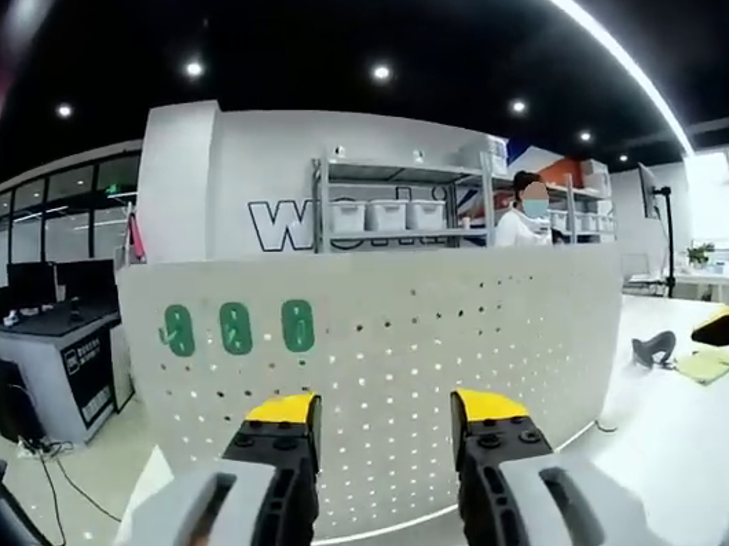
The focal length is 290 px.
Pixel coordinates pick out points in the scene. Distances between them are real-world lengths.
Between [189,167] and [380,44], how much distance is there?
1.975 meters

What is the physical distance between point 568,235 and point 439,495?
3713 mm

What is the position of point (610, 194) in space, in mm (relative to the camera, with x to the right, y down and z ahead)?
(4007, -1236, 3364)

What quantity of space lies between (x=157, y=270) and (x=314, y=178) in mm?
2554

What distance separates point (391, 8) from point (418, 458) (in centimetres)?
260.9

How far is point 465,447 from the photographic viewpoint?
0.068 meters

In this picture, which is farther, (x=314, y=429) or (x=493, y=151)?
(x=493, y=151)

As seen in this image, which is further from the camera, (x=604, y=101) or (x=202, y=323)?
(x=604, y=101)

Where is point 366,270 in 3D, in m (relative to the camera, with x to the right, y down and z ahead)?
(0.002, -0.002, 0.245)

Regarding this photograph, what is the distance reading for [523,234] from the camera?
1.425m

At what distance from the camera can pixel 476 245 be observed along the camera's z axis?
10.066ft

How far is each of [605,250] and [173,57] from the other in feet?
10.324

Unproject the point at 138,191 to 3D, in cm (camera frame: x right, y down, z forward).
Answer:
(-197.8, -66.3, 188.1)

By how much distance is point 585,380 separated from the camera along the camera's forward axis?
14.24 inches

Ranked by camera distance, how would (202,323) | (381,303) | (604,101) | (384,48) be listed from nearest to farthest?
(202,323) → (381,303) → (384,48) → (604,101)

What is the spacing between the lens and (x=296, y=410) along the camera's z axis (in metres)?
0.094

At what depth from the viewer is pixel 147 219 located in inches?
75.98

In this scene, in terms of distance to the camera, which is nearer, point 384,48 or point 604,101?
point 384,48

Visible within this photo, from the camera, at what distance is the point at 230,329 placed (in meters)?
0.217

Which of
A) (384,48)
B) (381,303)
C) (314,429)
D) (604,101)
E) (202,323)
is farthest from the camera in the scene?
(604,101)

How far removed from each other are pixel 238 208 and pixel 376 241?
1.340 meters

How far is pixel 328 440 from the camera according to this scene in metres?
0.246

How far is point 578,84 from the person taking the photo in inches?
82.10
